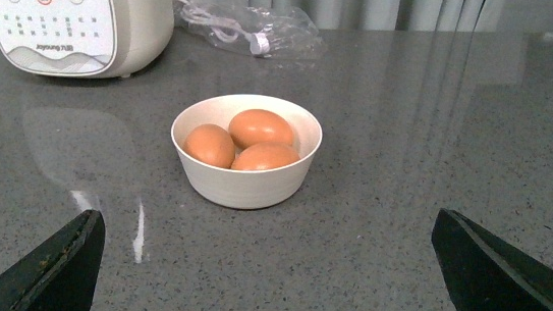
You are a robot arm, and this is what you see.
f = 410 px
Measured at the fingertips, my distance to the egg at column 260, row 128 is 24.3 centimeters.
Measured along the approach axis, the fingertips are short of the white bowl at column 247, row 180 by 14.9 centimeters.
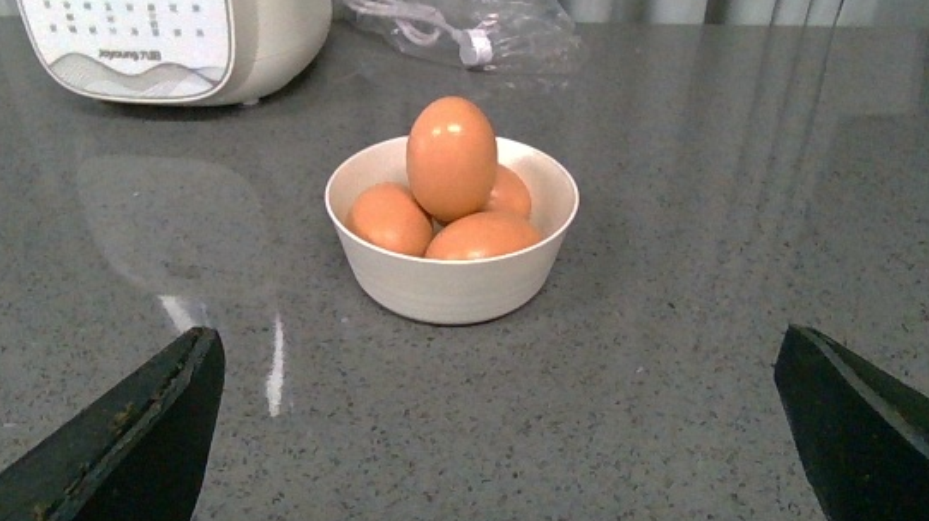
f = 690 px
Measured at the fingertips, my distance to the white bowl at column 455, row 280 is 18.3 centimeters.
